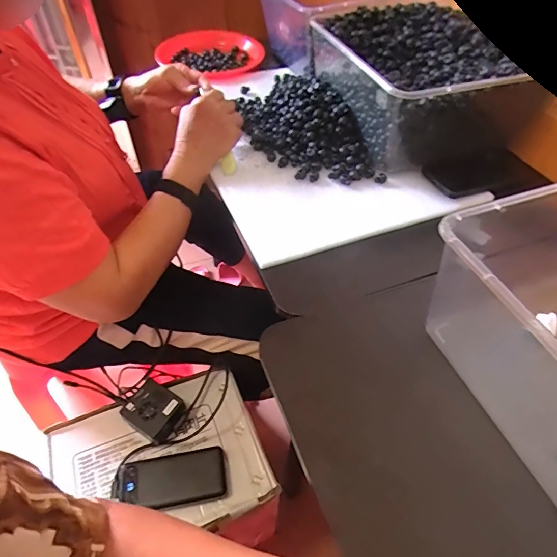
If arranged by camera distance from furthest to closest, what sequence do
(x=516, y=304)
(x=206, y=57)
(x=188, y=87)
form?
(x=206, y=57) > (x=188, y=87) > (x=516, y=304)

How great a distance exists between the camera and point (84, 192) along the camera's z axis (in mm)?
549

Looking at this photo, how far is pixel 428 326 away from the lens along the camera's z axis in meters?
0.452

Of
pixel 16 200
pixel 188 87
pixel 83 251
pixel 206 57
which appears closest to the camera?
pixel 16 200

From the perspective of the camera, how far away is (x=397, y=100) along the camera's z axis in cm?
53.6

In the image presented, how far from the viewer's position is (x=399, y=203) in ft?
1.931

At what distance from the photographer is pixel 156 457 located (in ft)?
2.086

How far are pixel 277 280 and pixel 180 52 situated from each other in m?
0.706

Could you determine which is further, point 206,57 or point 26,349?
point 206,57

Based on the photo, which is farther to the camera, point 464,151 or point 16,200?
point 464,151

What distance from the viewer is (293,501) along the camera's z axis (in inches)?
39.67

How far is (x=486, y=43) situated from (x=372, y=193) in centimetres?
28.5

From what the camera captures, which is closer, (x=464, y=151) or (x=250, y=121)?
(x=464, y=151)

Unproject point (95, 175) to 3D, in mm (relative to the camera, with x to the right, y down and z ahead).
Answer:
(-254, -143, 561)

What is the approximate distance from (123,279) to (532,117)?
25.78 inches

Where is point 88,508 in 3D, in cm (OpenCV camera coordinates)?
(-13.8, 16.7, 29.4)

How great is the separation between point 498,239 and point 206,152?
0.449 m

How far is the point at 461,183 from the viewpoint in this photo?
2.278ft

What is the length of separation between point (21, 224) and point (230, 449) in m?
0.454

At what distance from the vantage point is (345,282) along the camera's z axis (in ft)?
1.630

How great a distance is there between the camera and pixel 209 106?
60.2 centimetres

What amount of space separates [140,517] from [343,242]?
0.381m

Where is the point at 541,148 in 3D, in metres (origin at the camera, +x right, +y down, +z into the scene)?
(0.429, -0.212, 0.660)
